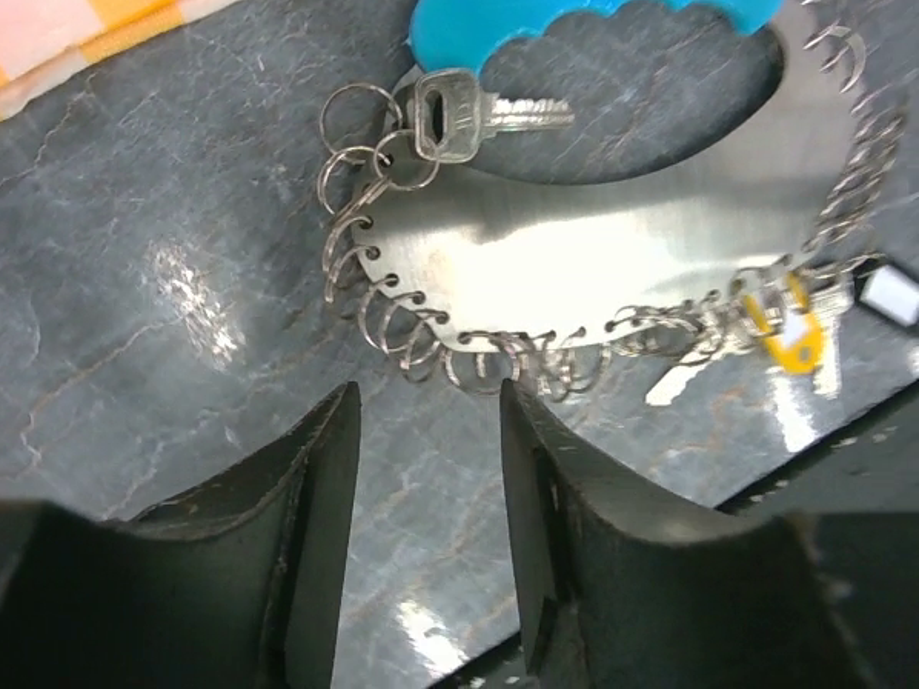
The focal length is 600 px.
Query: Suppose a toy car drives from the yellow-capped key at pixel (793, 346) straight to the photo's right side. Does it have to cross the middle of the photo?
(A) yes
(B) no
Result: (B) no
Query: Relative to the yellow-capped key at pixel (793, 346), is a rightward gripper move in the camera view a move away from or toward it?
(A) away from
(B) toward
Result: (B) toward
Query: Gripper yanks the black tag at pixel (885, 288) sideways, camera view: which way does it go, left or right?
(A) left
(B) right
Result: (A) left
